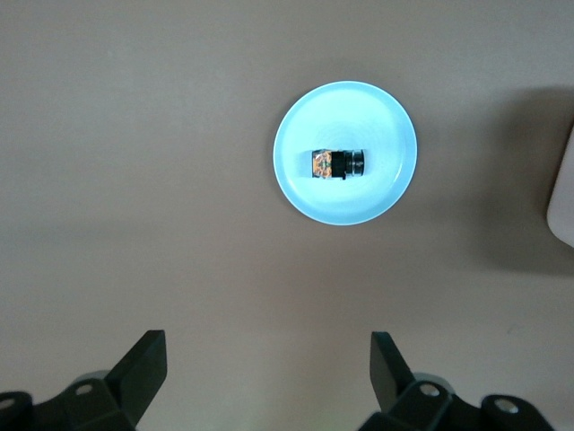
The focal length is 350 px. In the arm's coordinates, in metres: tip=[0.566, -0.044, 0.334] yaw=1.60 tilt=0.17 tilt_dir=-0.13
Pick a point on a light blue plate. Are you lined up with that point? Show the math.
Light blue plate: at (345, 114)
Where the gripper would land: (288, 202)
Gap right in the picture ≈ 0.076 m
Gap up in the picture ≈ 0.118 m
Picture right, in the arm's axes = (cos(yaw), sin(yaw)) = (cos(1.60), sin(1.60)) = (-0.029, 1.000)
Picture up, in the arm's axes = (-sin(yaw), cos(yaw)) = (-1.000, -0.029)
Move = gap right × picture right + gap up × picture up = 0.076 × (-0.029, 1.000) + 0.118 × (-1.000, -0.029) = (-0.120, 0.073) m
New position = tip + move = (0.566, -0.044) + (-0.120, 0.073) = (0.446, 0.029) m
Distance to move = √((-0.120)² + 0.073²) = 0.140 m
Lined up (within 0.02 m)? 0.140 ≥ 0.02, so no
